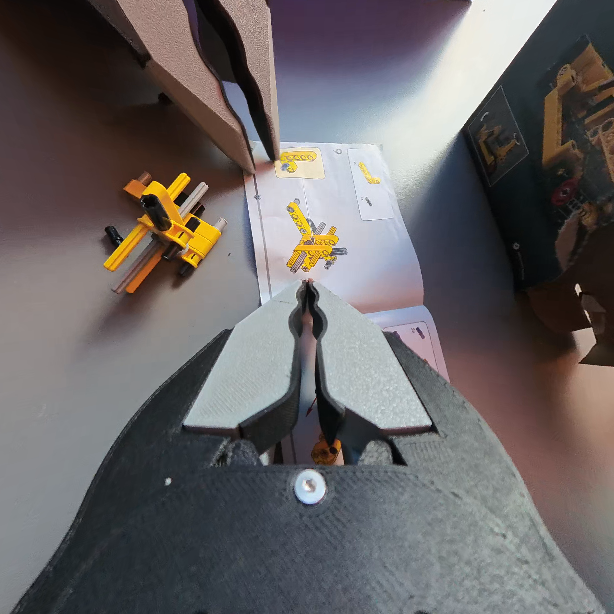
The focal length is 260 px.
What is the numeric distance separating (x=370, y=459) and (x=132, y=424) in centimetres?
5.7

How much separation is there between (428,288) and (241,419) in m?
0.149

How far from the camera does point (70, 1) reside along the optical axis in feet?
0.546

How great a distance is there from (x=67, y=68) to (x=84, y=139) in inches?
1.97

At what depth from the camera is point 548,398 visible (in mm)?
170

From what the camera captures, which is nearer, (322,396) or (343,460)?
(322,396)

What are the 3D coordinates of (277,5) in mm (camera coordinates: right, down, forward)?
(-22, -231, 200)

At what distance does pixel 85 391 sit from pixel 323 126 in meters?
0.211

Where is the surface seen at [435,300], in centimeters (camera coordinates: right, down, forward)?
(8.4, -0.4, 17.0)

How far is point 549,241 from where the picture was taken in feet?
0.518

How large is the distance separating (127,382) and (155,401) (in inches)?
2.90

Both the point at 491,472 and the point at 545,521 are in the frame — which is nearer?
the point at 491,472

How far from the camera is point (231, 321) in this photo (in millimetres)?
143

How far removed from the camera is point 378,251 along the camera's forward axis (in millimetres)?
170

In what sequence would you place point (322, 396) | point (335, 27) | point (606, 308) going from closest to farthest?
point (322, 396), point (606, 308), point (335, 27)

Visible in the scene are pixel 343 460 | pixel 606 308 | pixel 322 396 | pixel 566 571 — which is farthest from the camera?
pixel 606 308

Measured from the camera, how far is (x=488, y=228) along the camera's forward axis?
0.192m

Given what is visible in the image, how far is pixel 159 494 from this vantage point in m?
0.049

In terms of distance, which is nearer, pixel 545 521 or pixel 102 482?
pixel 102 482

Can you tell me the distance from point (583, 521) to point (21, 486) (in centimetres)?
29.4

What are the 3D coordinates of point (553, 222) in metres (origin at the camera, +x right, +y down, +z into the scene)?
(0.147, -0.051, 0.155)

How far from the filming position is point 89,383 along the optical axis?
4.87 inches

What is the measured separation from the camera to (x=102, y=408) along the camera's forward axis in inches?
4.82
